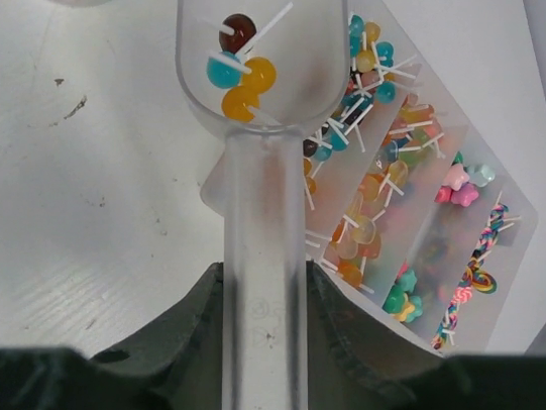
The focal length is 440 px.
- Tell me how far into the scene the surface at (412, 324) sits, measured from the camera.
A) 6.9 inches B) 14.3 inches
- B
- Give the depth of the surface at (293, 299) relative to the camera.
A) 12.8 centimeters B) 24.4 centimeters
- A
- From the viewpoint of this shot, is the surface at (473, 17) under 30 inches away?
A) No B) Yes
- B
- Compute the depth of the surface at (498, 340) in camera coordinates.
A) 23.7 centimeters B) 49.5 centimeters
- B
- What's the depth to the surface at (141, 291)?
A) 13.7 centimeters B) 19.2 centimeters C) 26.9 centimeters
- C
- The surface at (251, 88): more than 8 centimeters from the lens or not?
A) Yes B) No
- A
